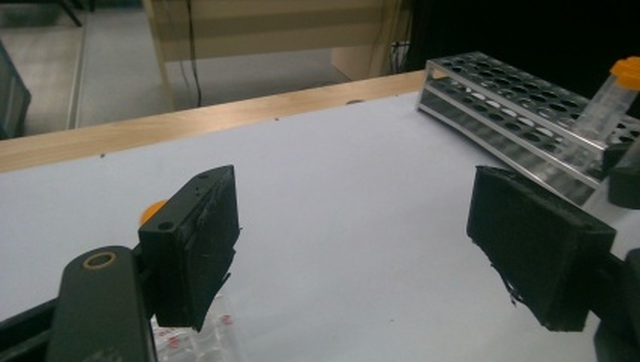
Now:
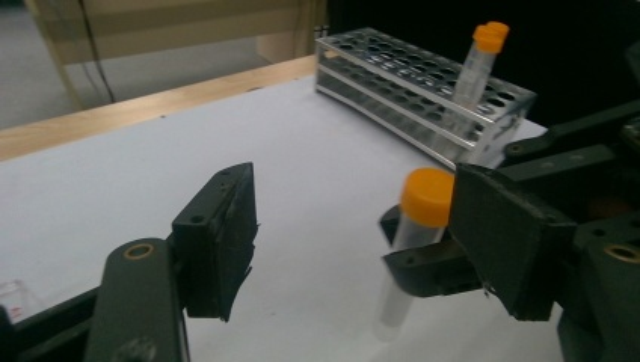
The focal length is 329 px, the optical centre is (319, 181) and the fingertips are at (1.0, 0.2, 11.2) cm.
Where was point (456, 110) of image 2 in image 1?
[578, 144]
